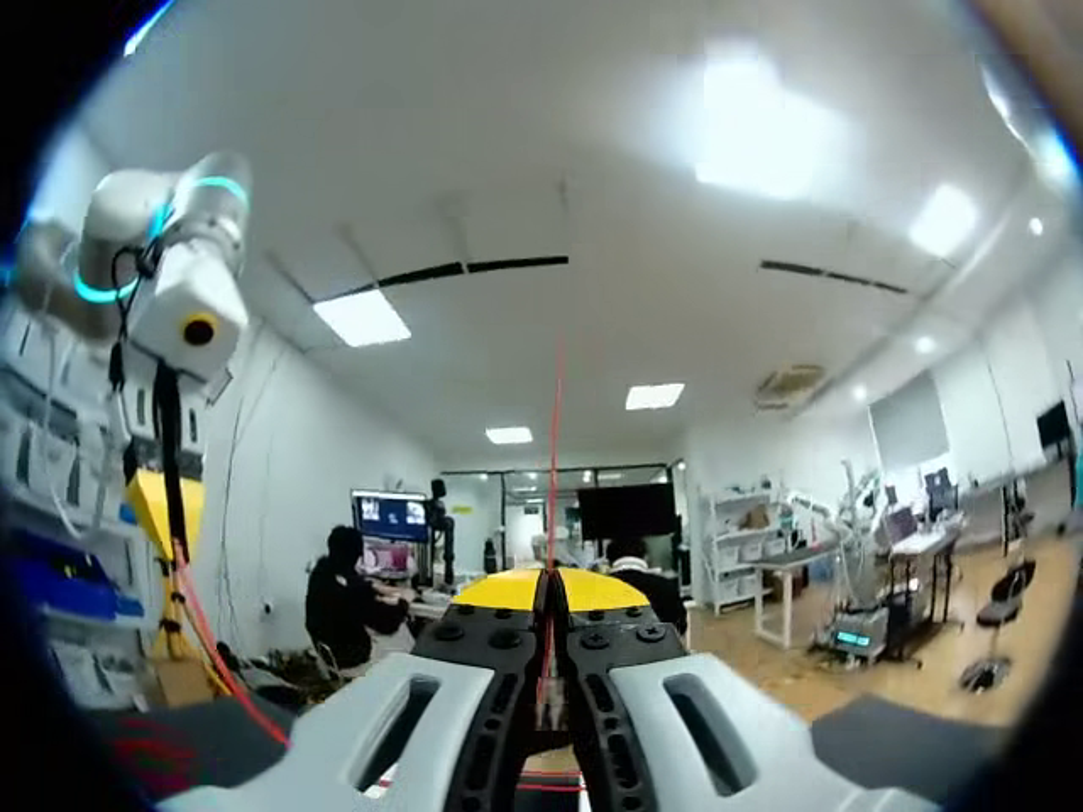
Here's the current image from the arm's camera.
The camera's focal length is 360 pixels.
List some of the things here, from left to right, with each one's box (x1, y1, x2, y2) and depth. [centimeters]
computer monitor: [350, 491, 428, 543], 227.9 cm
white desk: [408, 601, 450, 621], 165.8 cm
large black screen: [577, 484, 677, 540], 216.1 cm
white shelf: [711, 491, 772, 513], 413.7 cm
cardboard box: [739, 506, 770, 529], 385.1 cm
white desk: [751, 543, 839, 650], 214.5 cm

